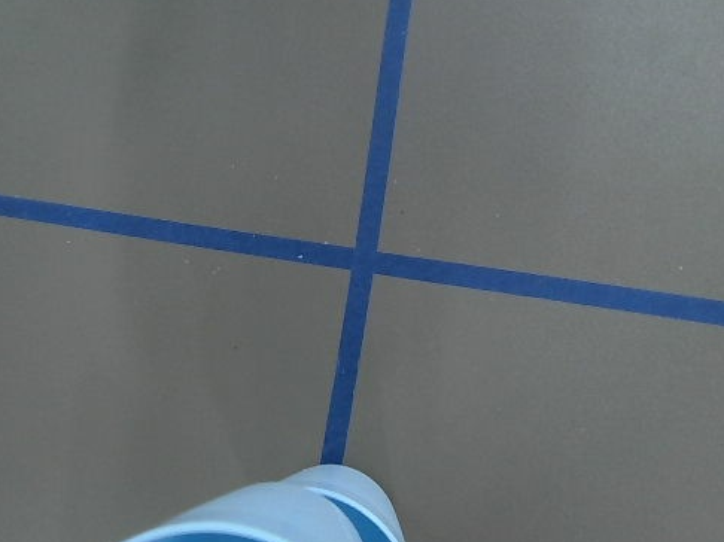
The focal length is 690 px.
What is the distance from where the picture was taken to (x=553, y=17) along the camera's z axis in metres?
0.31

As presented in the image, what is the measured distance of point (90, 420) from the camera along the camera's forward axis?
12.32 inches

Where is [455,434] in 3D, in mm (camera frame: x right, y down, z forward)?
(40, 71, 298)

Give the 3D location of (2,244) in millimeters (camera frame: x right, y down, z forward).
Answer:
(-172, -13, 322)

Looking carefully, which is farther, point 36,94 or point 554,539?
point 36,94

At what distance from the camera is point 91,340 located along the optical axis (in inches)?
12.40

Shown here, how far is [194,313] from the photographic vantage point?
31.2cm

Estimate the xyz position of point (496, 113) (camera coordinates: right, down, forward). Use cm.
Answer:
(5.8, -6.8, 30.5)

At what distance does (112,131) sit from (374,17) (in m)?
0.13

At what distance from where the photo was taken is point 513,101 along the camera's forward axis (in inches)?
12.00

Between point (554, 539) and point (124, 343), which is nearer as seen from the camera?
point (554, 539)

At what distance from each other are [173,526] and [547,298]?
185mm

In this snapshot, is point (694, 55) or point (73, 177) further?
point (73, 177)

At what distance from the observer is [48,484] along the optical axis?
313mm

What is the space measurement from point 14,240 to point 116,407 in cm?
9.4

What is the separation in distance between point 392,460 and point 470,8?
0.658 ft

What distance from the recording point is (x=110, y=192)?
0.32 metres

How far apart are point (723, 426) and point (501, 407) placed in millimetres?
89

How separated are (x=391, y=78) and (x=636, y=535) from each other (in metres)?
0.22

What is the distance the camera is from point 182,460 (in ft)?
1.01

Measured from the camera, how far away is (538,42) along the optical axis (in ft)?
1.00
